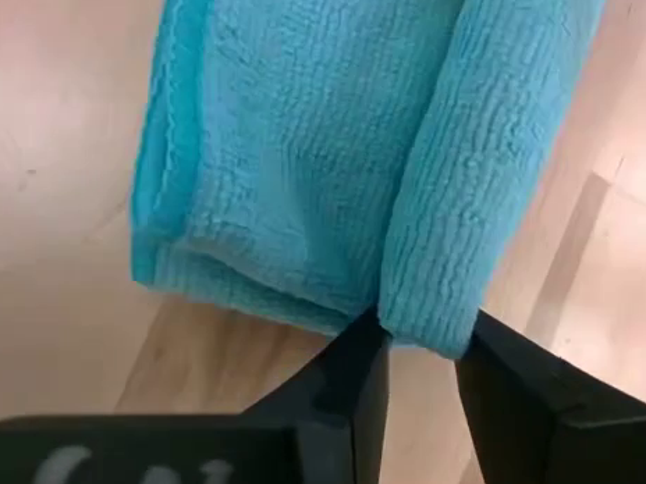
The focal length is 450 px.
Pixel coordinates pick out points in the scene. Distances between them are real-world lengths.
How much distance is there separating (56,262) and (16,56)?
3.8 centimetres

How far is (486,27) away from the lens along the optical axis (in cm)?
7.9

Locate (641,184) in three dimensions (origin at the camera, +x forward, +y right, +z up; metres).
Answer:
(0.124, 0.095, 0.017)

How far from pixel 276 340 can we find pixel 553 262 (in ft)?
0.26

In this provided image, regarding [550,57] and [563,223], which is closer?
[550,57]

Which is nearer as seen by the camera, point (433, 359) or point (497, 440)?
point (497, 440)

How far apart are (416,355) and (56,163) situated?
0.09m

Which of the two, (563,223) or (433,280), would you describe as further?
(563,223)

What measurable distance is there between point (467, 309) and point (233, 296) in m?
0.05

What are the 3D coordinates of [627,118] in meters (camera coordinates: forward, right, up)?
(0.120, 0.087, 0.036)

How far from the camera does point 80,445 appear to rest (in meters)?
0.04

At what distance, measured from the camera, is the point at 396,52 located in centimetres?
9.9

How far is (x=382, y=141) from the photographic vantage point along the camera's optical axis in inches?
3.93

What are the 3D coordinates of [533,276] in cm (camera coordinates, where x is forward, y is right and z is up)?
(11.9, 5.9, -0.9)

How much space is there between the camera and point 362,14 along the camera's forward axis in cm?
9.9

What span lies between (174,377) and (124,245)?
30 mm

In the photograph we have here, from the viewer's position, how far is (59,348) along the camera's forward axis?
94mm

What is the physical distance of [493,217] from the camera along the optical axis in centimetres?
8.0

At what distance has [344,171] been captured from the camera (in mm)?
100

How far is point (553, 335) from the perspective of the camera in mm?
124

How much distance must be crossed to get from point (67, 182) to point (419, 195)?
0.07 metres
